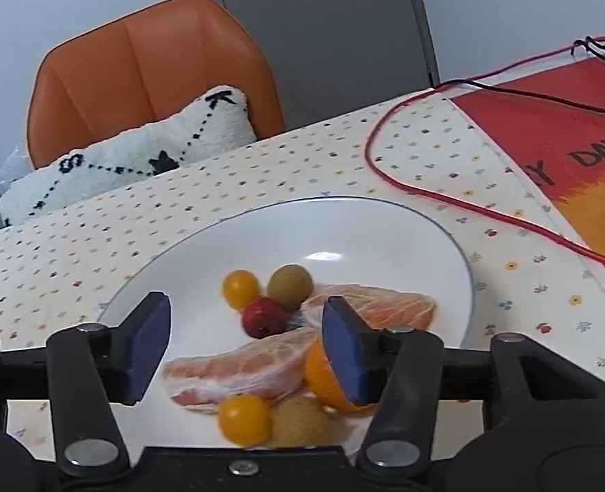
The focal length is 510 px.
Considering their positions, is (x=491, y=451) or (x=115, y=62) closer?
(x=491, y=451)

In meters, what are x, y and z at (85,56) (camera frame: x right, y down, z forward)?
(-0.420, -0.364, 0.884)

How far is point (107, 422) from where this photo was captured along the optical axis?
0.210 feet

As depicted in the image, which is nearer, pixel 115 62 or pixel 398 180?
pixel 398 180

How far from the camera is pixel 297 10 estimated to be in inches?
68.12

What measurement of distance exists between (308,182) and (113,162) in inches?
20.20

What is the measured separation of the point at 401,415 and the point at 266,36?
1874 mm

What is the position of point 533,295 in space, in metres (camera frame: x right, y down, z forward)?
(0.127, 0.030, 0.262)

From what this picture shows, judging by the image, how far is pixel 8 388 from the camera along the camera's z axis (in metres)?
0.083

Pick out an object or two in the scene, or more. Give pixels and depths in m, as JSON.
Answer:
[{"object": "small red fruit", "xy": [264, 315], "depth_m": 0.277}, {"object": "brownish round fruit", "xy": [301, 420], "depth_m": 0.209}, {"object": "yellow cherry tomato", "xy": [243, 418], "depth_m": 0.219}]

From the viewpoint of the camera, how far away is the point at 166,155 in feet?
2.806

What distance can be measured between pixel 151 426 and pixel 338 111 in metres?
1.839

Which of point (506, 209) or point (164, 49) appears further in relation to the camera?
point (164, 49)

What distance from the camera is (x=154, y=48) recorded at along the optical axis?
0.901 metres

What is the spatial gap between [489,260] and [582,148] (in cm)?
15.5

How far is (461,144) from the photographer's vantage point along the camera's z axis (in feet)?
1.379

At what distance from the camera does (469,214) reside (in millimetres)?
336

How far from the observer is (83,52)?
0.886 m
